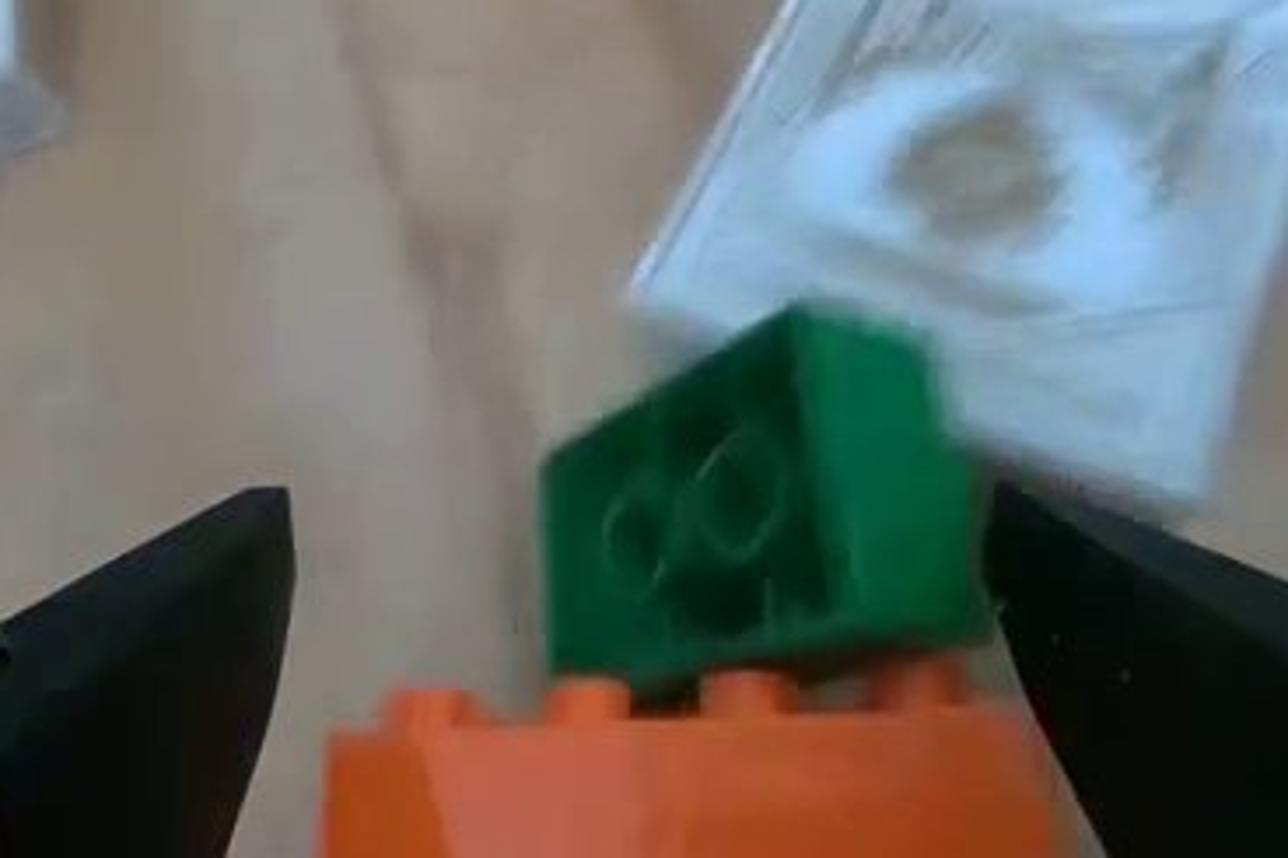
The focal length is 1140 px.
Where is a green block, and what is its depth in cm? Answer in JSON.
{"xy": [754, 502], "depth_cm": 11.3}
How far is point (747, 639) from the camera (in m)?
0.106
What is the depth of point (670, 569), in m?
0.116
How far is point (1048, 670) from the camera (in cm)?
9.6
